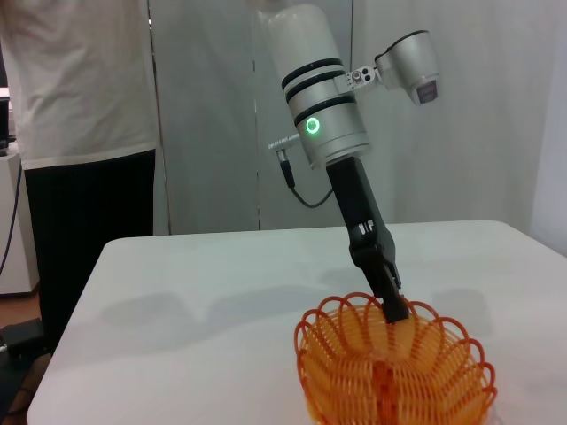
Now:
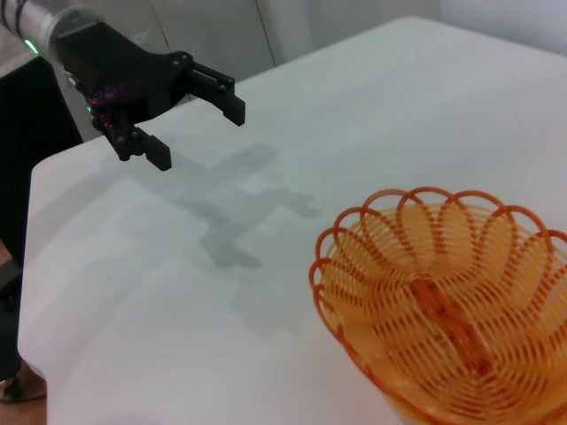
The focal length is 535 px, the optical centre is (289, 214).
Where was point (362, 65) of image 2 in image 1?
[442, 251]
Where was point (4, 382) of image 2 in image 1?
out of view
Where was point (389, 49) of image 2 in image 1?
[471, 246]
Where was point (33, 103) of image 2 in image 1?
[125, 186]
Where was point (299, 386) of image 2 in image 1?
out of view
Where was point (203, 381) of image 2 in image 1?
out of view
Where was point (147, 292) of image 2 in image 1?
[171, 404]
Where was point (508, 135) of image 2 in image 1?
out of view
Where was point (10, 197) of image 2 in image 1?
[67, 262]
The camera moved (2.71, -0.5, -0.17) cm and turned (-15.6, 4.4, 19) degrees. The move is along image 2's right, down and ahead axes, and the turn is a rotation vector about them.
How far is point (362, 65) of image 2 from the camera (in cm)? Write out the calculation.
In image 1: (442, 251)
Lens distortion: small
Corrected for the turn = (442, 251) rotated by (15.6, -4.4, -19) degrees = (382, 61)
Parallax in x = 382 − 362 = 20 px
Pixels from centre = 382 − 289 = 93 px
Depth = (focal length × move right − pixels from centre × move ahead) ÷ parallax = (535 × 2.71 − 93 × (-0.17)) ÷ 20 = (1449.85 − (-15.81)) ÷ 20 = 1465.66 ÷ 20 = 73.3 cm
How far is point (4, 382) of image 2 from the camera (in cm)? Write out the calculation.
In image 1: out of view, so can't triangulate
Depth ≈ 132.2 cm
